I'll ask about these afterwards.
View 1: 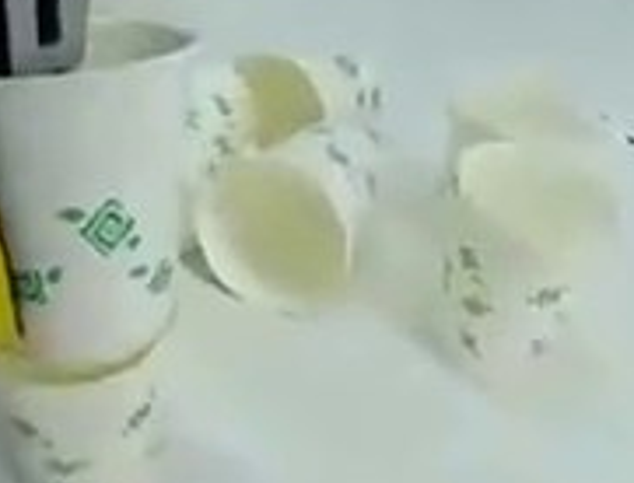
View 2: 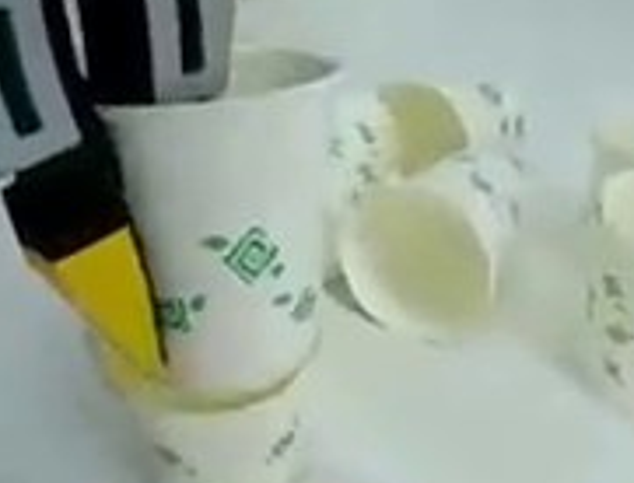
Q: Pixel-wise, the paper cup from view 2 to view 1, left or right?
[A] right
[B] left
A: [B]
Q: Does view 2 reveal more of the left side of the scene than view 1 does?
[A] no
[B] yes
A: [B]
